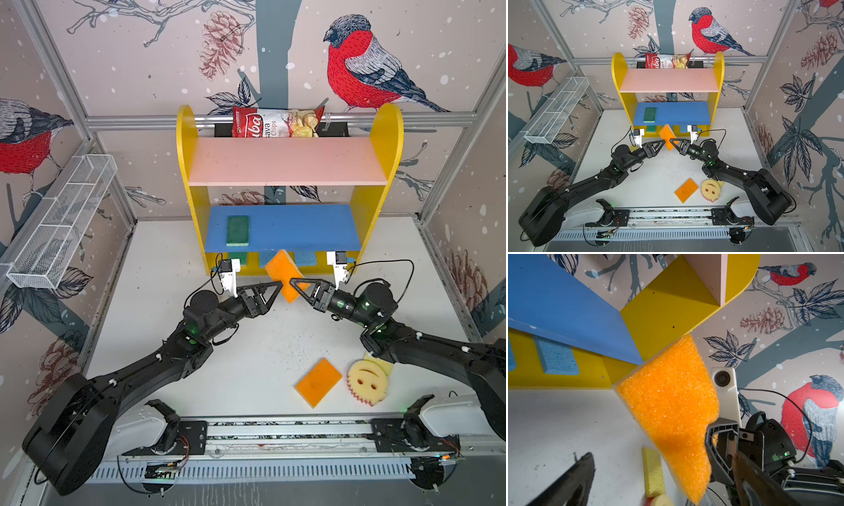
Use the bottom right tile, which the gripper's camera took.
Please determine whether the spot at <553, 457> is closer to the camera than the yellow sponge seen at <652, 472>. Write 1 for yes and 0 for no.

1

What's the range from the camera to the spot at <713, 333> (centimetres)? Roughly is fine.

roughly 72 cm

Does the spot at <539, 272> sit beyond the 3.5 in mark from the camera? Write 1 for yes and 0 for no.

1

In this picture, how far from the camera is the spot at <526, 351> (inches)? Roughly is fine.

roughly 10 in

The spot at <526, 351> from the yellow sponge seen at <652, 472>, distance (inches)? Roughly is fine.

roughly 16 in

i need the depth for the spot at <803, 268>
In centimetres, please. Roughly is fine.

roughly 63 cm

